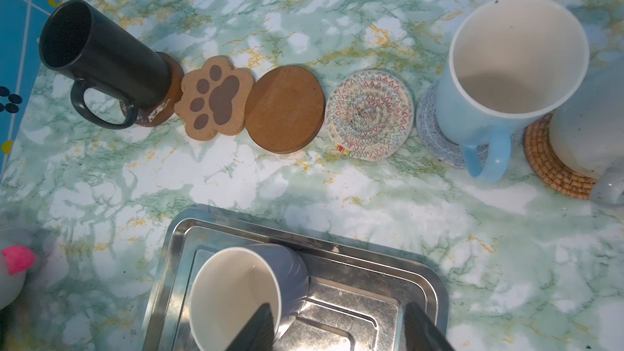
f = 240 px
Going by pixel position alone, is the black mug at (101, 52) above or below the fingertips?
Above.
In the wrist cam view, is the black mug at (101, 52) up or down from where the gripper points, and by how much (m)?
Up: 0.091 m.
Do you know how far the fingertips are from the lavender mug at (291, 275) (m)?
0.138 m.
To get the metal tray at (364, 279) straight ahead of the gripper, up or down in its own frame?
Down.
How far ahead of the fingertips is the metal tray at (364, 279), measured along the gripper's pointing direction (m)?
0.124 m.
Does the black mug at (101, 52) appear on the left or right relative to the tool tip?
Left.
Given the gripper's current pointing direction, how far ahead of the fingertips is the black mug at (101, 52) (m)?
0.235 m.
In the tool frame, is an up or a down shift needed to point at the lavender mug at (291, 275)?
Down.
